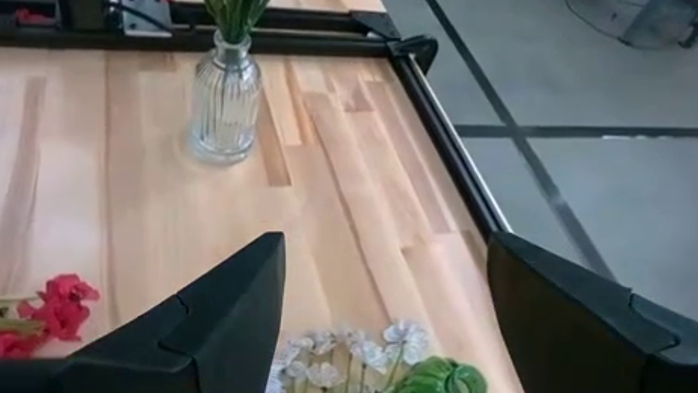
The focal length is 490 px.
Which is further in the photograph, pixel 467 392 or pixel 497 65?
pixel 497 65

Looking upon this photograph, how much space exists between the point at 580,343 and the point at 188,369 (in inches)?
2.16

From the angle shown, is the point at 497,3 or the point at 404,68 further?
the point at 497,3

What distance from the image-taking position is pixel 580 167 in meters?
2.011

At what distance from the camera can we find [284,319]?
0.400 meters

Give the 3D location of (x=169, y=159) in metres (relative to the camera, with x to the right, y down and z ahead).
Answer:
(-0.169, -0.036, 0.464)

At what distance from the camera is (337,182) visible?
1.652 ft

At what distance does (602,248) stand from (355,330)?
1.622 metres

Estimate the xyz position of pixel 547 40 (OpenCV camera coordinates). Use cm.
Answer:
(108.2, -85.2, 261.1)

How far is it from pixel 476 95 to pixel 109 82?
183.2cm

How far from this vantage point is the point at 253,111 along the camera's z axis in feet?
1.538

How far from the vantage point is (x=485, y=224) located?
1.667ft

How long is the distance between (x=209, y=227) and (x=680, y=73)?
127.24 inches

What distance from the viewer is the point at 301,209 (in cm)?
47.1

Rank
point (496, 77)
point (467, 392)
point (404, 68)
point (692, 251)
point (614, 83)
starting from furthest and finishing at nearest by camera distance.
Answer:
point (614, 83)
point (496, 77)
point (692, 251)
point (404, 68)
point (467, 392)

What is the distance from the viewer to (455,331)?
436mm

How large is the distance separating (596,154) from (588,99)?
0.408 meters

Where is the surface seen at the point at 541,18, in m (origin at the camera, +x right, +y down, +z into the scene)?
(1.104, -1.018, 2.742)

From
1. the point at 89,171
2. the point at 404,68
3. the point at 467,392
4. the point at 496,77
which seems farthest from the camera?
the point at 496,77

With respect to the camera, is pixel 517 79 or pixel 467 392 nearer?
pixel 467 392

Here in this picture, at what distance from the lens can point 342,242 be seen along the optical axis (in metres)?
0.461

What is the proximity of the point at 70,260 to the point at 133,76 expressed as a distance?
0.730 feet

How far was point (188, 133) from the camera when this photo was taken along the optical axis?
1.606 ft
